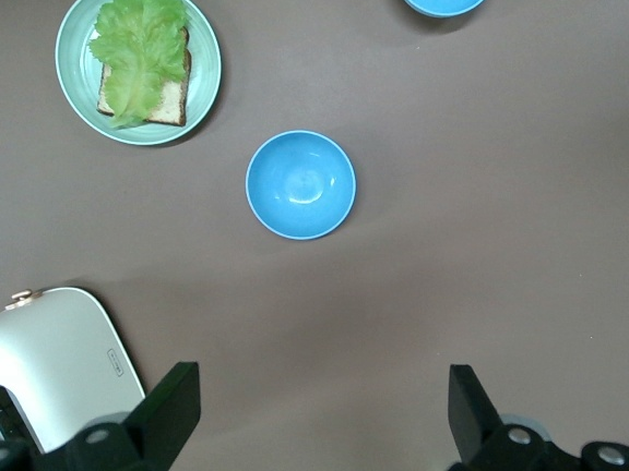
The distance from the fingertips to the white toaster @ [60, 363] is 447 mm.
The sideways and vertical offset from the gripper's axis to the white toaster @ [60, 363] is 315 mm to the left and 130 mm down.
